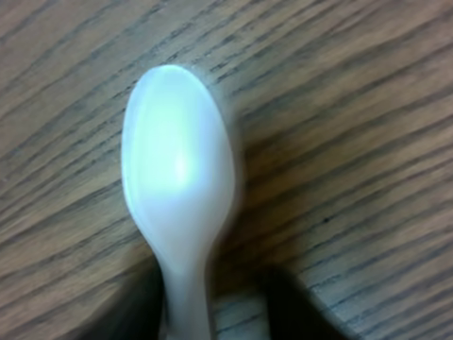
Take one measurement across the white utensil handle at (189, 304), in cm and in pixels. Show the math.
True span ≈ 1.3 cm
Opposite edges: (167, 306), (208, 303)
Span in the image = √((208 − 167)² + (306 − 303)²) = 41 px
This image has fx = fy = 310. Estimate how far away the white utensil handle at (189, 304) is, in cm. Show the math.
Distance = focal length × true span ÷ span in the image = 310 × 1.3 ÷ 41 = 9.8 cm
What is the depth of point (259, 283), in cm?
9.8
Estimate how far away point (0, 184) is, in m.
0.100
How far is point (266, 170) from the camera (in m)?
0.095
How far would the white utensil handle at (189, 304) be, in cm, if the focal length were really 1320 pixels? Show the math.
Distance = focal length × true span ÷ span in the image = 1320 × 1.3 ÷ 41 = 41.9 cm
